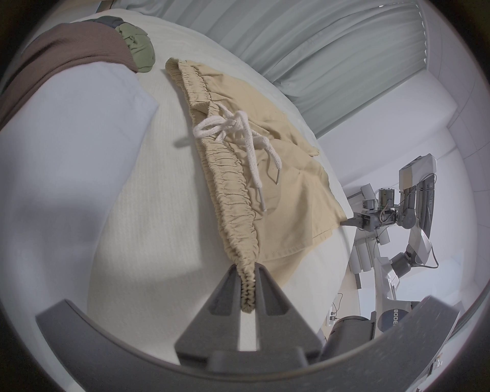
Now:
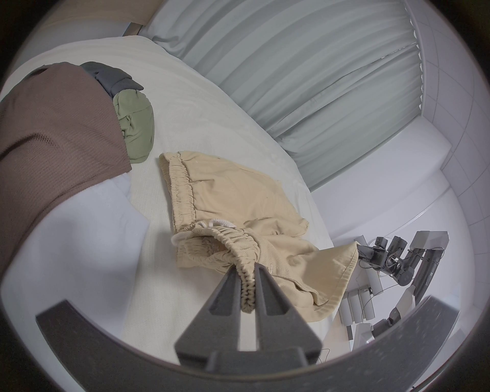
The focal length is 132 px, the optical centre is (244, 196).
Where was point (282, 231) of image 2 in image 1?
[296, 140]
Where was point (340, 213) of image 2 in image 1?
[347, 160]
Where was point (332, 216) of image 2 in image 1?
[338, 164]
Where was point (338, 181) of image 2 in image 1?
[342, 127]
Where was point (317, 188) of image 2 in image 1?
[321, 136]
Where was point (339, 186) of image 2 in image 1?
[345, 133]
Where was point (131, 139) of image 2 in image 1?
[135, 50]
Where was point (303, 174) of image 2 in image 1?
[306, 120]
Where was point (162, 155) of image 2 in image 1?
[170, 59]
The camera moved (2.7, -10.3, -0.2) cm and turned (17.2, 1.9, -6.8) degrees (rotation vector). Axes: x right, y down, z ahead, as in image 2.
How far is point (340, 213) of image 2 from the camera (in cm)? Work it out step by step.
Same point in image 1: (347, 160)
Lens distortion: too large to triangulate
Depth by eye ≈ 182.9 cm
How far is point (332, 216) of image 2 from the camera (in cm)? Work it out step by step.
Same point in image 1: (338, 164)
Lens distortion: too large to triangulate
Depth by eye ≈ 191.1 cm
